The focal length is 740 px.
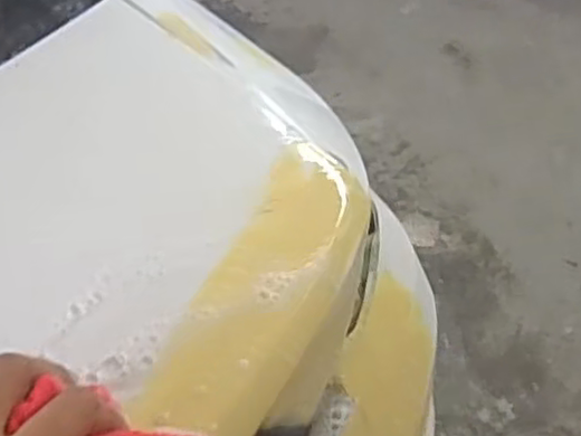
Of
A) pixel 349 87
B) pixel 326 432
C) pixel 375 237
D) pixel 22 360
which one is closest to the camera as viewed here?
pixel 22 360

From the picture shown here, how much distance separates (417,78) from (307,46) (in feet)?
1.492

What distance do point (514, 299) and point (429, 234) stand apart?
0.292 meters

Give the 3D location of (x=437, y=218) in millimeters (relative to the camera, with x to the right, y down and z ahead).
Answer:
(404, 2, 1995)

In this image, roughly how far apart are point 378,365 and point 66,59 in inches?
15.93

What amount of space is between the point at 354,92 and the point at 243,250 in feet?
6.813

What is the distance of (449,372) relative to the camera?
5.423ft

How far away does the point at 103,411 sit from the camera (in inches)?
14.68

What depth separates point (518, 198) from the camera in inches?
80.10

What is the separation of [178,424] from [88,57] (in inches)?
13.22

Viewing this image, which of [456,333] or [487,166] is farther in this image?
[487,166]

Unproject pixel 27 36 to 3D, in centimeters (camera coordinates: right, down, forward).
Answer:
(-22.1, -15.6, 65.6)

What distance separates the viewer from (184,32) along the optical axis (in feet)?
2.128

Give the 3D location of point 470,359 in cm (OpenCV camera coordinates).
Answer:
(41.5, 32.5, 167.7)

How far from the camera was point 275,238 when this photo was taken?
501 millimetres

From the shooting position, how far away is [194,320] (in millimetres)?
451

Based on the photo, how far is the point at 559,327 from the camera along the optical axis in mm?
1730

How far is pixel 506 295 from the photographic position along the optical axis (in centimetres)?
180.2

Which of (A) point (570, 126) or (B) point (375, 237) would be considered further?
(A) point (570, 126)

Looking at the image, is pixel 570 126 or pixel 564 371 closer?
pixel 564 371

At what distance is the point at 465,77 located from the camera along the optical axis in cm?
223.2

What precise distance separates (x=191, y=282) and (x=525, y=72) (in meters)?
2.102

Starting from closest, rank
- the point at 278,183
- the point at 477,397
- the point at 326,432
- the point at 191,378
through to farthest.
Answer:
the point at 191,378 < the point at 278,183 < the point at 326,432 < the point at 477,397
